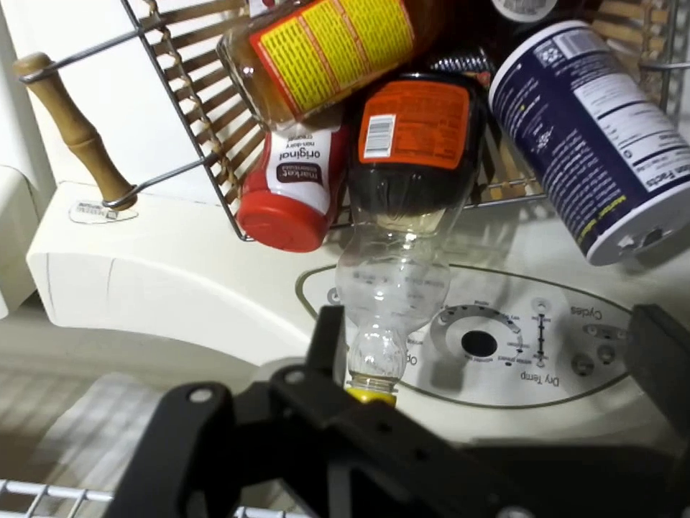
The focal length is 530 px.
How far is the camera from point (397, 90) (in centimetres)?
37.5

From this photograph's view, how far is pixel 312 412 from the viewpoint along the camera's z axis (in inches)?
4.05

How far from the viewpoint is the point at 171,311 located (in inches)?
21.61

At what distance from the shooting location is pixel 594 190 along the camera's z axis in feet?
0.975

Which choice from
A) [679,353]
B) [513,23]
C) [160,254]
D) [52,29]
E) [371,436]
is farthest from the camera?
[160,254]

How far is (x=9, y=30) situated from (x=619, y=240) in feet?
1.697

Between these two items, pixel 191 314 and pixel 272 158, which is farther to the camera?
pixel 191 314

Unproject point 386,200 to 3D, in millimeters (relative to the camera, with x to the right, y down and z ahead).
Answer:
(29, -41, 368)

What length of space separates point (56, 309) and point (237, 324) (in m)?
0.201

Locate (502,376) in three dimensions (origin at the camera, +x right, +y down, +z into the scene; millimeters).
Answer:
(148, 110, 482)

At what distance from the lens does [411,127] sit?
36.4 centimetres

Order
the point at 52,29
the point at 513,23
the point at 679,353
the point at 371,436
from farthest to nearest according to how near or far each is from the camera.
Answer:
the point at 52,29, the point at 513,23, the point at 679,353, the point at 371,436

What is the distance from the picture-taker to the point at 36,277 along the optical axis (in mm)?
552

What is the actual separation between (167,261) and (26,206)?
0.177m

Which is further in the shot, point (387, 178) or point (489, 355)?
point (489, 355)

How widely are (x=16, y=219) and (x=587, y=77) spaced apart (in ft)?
1.804

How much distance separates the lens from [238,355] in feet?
1.790

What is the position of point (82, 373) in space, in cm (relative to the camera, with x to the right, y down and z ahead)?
(-38.6, 17.0, 81.6)

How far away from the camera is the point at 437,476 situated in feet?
0.258

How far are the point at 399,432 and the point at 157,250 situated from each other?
0.485 metres

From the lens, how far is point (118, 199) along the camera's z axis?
0.390m

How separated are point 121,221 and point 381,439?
520 millimetres

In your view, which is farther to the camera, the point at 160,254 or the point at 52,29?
the point at 160,254
